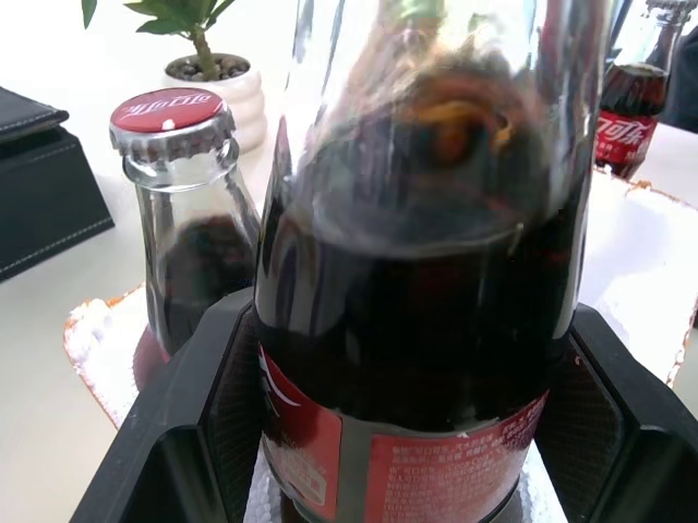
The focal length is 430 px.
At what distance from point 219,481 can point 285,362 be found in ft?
0.063

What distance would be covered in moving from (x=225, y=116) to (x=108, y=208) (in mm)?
332

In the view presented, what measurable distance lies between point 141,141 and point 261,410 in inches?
2.61

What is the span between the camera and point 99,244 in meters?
0.349

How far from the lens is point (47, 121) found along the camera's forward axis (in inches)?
11.95

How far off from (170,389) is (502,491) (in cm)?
5.7

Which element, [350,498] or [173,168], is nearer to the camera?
[350,498]

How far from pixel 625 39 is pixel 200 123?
1.046 feet

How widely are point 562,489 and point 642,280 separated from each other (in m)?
0.161

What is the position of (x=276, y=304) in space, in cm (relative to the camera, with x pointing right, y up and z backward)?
(-1.1, -0.6, -6.4)

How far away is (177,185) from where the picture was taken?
10.8 cm

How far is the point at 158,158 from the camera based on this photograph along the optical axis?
10.1 centimetres

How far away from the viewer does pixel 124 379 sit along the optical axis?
0.138 m

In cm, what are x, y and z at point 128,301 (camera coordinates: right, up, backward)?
(-8.2, -1.4, -15.9)

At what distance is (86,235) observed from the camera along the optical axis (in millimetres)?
349

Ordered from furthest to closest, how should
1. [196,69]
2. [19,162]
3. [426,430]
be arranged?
1. [196,69]
2. [19,162]
3. [426,430]

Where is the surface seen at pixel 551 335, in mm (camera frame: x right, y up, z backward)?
(30, -10, -62)

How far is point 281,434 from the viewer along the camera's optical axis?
7.2cm

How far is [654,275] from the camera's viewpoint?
0.197 meters

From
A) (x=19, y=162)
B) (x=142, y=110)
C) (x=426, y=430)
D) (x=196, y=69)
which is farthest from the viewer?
(x=196, y=69)

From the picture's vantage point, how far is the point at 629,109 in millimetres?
300

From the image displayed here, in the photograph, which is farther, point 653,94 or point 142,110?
point 653,94

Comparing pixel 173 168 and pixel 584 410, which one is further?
pixel 173 168
